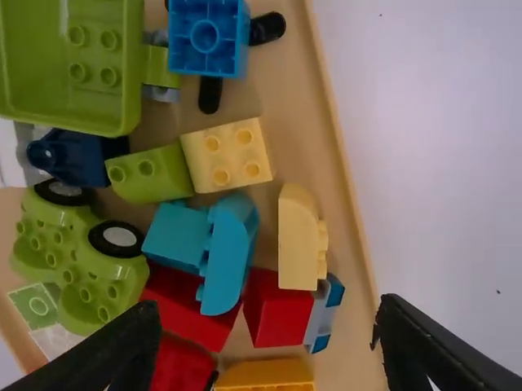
Q1. my fingertips and the tray at (297, 105), less than 5 centimeters apart?
(A) Yes
(B) No
A1. B

